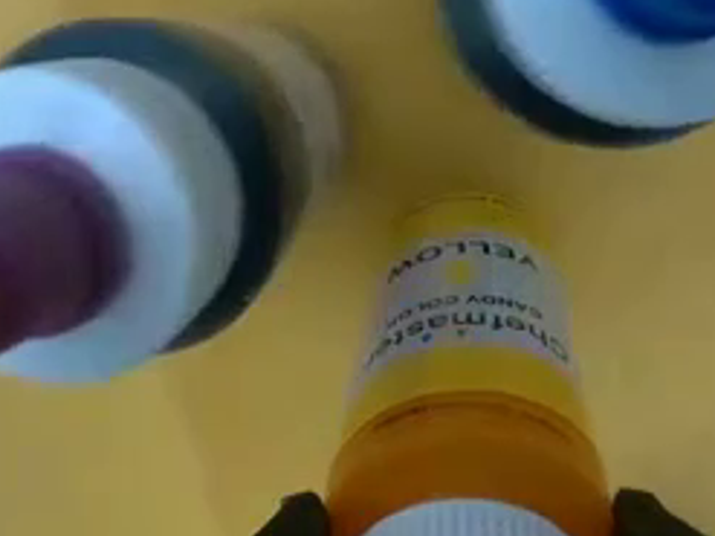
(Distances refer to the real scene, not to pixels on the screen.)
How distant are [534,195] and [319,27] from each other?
0.048 m

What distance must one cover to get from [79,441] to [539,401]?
0.115 metres

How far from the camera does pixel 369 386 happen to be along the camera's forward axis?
11.3 cm

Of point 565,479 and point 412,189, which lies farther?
point 412,189

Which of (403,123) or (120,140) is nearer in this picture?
(120,140)

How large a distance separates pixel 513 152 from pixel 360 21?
3.5cm

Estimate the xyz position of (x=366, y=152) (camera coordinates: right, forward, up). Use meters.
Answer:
(0.001, 0.171, 0.020)

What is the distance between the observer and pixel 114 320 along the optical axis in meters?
0.081

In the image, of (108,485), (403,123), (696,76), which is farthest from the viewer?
(108,485)

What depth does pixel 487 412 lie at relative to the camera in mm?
100

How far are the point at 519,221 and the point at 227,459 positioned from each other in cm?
7.5

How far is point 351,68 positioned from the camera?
16.7 cm

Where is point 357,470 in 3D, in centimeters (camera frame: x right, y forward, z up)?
(0.0, 9.7, -2.1)

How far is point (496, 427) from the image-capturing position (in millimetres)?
98

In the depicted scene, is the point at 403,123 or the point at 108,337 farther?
the point at 403,123

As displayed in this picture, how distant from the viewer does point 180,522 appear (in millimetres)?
190

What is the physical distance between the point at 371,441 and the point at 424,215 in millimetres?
69

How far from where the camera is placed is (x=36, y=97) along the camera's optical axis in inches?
3.17

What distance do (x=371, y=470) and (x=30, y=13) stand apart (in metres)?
0.114

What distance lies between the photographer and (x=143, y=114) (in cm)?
8.1

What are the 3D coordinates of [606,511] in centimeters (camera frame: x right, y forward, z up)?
(2.5, 9.4, -2.5)

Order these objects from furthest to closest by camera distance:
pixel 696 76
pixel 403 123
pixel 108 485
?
pixel 108 485 → pixel 403 123 → pixel 696 76

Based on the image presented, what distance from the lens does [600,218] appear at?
171 millimetres
